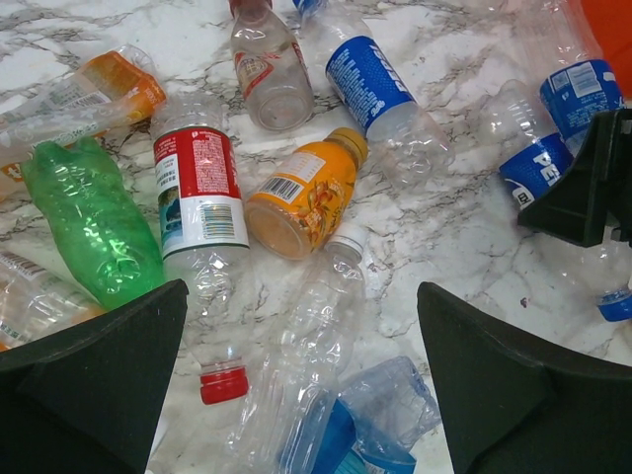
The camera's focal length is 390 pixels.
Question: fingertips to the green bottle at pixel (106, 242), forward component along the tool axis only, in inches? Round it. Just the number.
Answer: 3

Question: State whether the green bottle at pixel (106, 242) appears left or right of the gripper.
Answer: left

